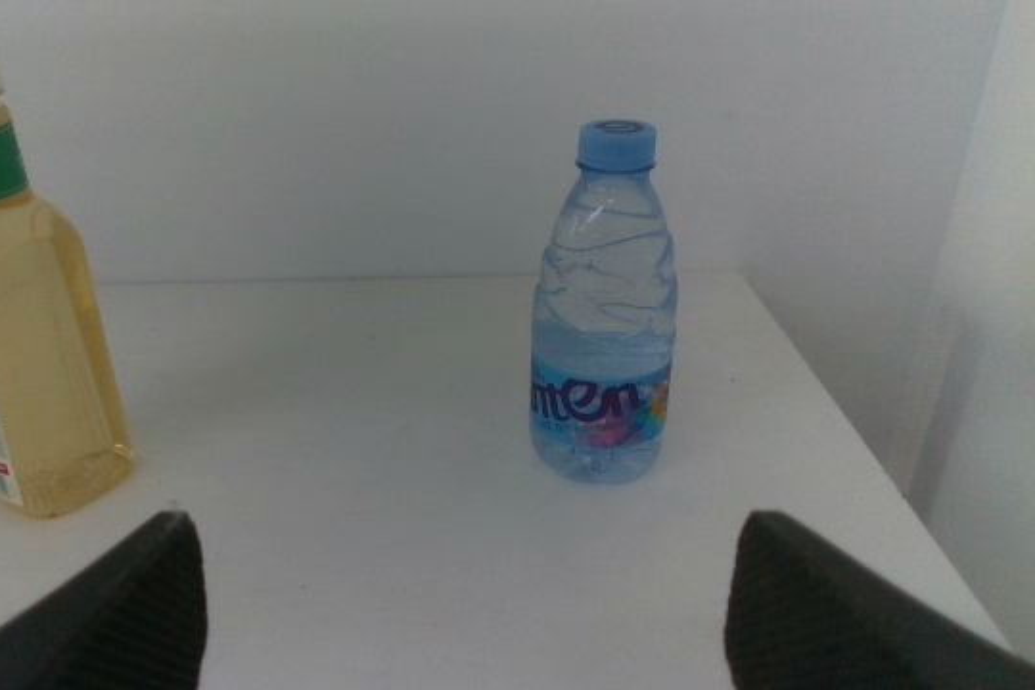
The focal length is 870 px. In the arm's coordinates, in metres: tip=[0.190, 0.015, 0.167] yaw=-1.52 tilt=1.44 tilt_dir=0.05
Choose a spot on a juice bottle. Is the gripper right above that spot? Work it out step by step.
Juice bottle: pixel (10, 326)
Going straight down, the gripper lands: below the image
Gap right in the image ≈ -0.177 m
Gap up in the image ≈ 0.228 m
Image right, in the arm's axes = (cos(yaw), sin(yaw)) = (cos(-1.52), sin(-1.52)) = (0.051, -0.999)
Image up, in the arm's axes = (-sin(yaw), cos(yaw)) = (0.999, 0.051)
Move = gap right * image right + gap up * image up = -0.177 * (0.051, -0.999) + 0.228 * (0.999, 0.051) = (0.219, 0.188) m
Goal = tip + move = (0.190, 0.015) + (0.219, 0.188) = (0.409, 0.203) m
Length of the move = sqrt(0.219^2 + 0.188^2) = 0.289 m
Lined up (within 0.02 m)? 0.289 >= 0.02, so no
